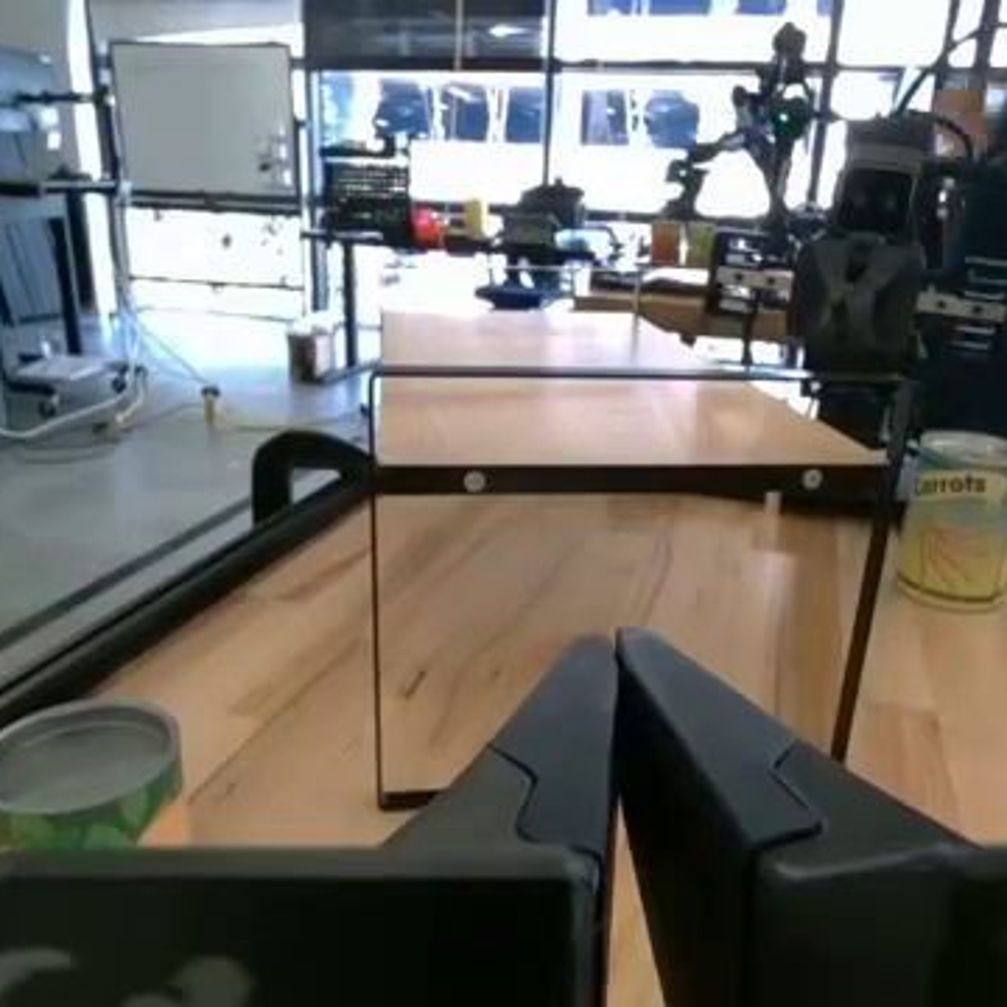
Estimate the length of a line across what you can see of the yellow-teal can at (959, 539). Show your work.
Real size ≈ 11.0 cm
Endpoints: (946, 605), (982, 435)
Apparent size = √((982 − 946)² + (605 − 435)²) = 174 px
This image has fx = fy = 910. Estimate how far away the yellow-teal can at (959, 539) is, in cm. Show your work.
Distance from the camera = focal length × real size / apparent size = 910 × 11.0 / 174 = 57.5 cm
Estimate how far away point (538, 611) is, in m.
0.548
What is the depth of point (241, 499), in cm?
317.8
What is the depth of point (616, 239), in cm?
344.2
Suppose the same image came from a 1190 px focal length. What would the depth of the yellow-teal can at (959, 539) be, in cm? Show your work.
Distance from the camera = focal length × real size / apparent size = 1190 × 11.0 / 174 = 75.2 cm
